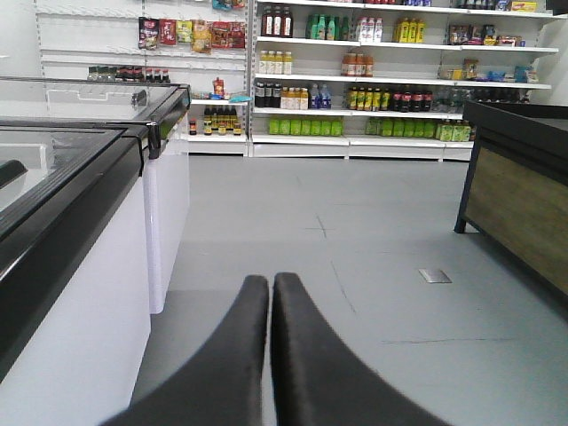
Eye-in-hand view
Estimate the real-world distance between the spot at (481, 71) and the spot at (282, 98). Estimated: 1.96 metres.
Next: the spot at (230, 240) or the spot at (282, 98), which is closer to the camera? The spot at (230, 240) is closer to the camera.
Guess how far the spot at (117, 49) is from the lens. 3.85 metres, roughly.
